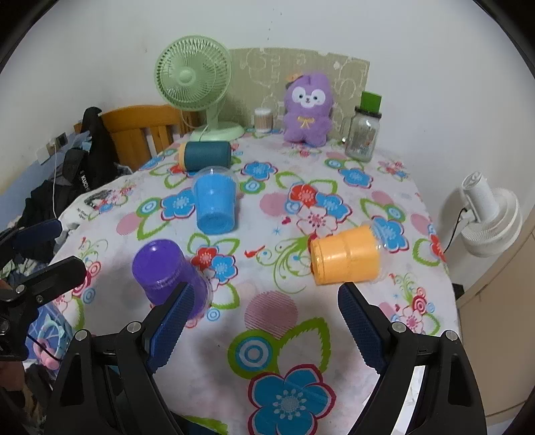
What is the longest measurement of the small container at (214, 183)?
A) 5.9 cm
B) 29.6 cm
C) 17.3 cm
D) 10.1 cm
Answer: D
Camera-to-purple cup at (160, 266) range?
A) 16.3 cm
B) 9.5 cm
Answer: A
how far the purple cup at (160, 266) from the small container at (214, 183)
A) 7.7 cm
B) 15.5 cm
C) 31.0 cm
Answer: B
